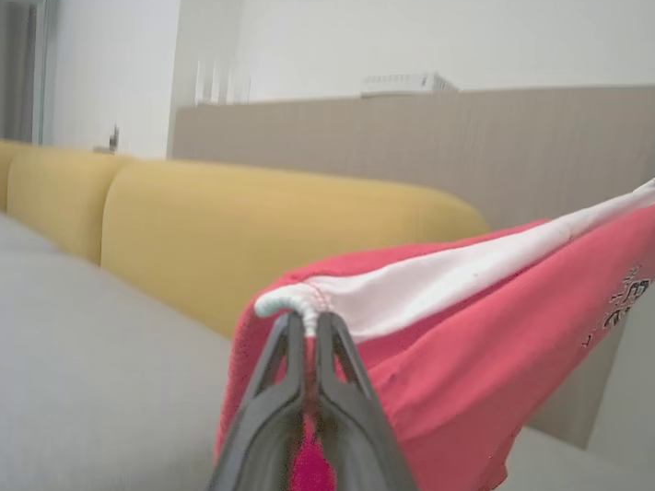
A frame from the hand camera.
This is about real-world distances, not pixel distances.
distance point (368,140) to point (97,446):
0.888 m
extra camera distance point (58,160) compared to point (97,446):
1.271 m
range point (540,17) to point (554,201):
0.579 m
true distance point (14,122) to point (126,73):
1.582 m
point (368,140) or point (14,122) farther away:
point (14,122)
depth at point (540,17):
1.146 m
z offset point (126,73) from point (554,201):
1.195 m
